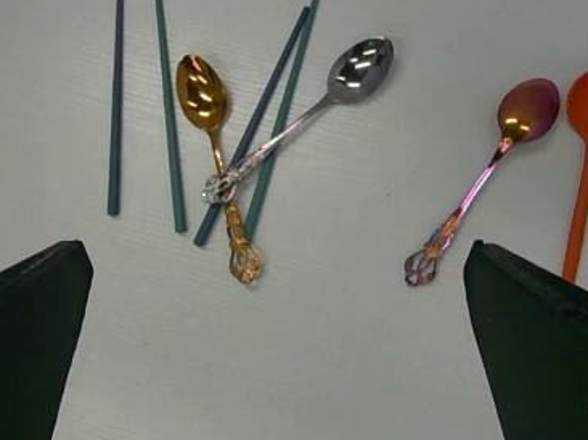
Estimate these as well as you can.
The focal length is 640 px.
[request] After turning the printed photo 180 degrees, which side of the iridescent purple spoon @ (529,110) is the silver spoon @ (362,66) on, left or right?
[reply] right
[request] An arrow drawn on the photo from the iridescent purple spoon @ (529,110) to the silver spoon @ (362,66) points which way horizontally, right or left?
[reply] left
